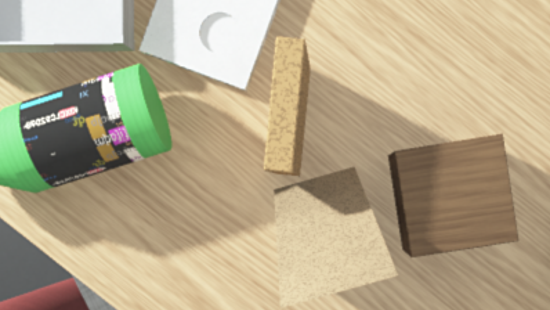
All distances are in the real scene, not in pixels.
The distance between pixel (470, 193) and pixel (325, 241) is 0.091 m.
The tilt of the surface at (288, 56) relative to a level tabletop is 0 degrees.
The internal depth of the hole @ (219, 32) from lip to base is 0.003 m.
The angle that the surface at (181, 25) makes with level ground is 0 degrees.
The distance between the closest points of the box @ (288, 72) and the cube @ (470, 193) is 0.052 m.
